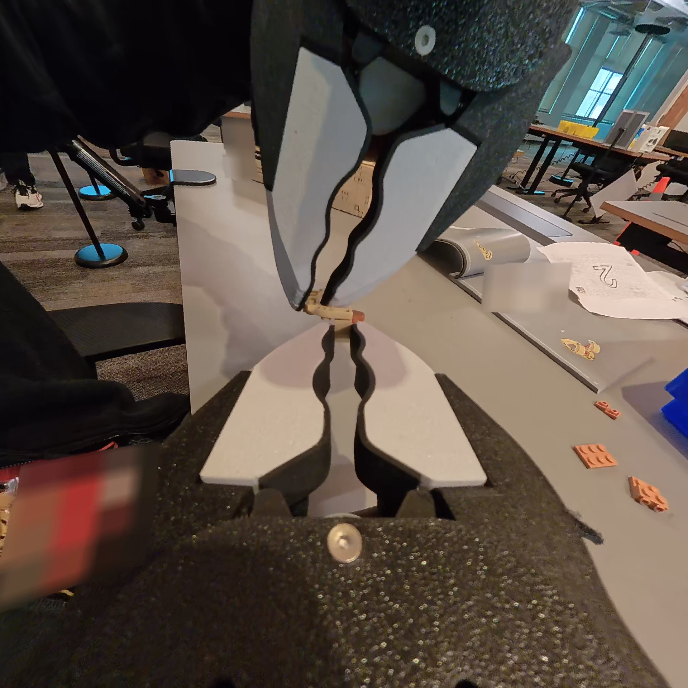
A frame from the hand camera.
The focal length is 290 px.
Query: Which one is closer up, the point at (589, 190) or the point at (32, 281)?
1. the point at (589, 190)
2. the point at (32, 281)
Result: 2
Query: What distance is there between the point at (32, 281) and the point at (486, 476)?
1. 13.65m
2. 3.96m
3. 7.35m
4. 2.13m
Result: 4
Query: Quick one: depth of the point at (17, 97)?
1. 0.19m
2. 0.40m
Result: 1
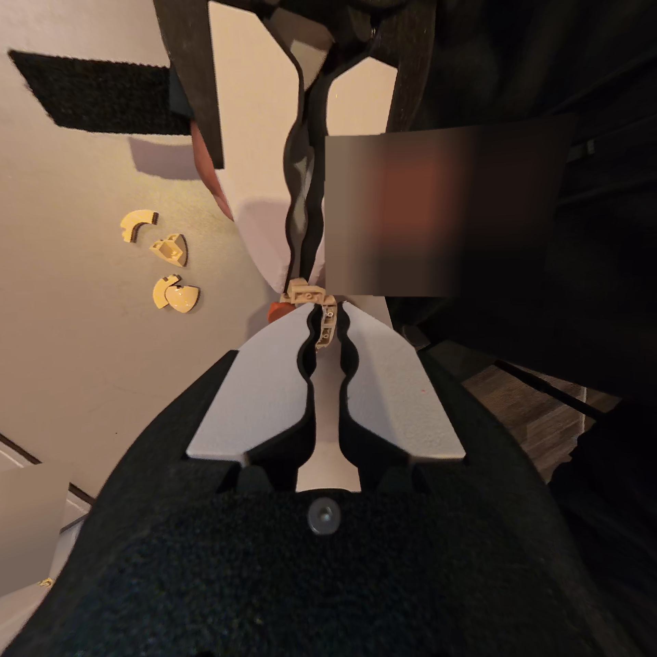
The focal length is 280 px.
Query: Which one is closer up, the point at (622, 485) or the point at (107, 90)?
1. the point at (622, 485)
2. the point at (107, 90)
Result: 2
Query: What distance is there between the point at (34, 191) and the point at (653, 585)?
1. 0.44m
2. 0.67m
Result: 1
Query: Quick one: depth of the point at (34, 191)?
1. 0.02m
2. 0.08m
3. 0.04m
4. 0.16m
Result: 4
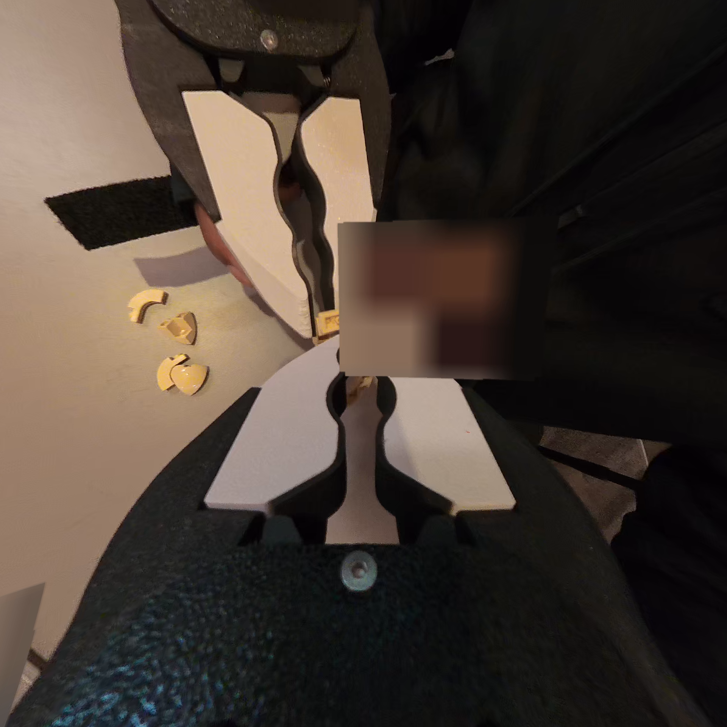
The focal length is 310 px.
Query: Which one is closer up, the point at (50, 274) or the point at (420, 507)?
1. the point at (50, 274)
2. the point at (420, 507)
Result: 2
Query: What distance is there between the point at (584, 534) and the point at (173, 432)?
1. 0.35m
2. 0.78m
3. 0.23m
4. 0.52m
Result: 3
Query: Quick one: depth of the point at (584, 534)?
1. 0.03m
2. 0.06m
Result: 2
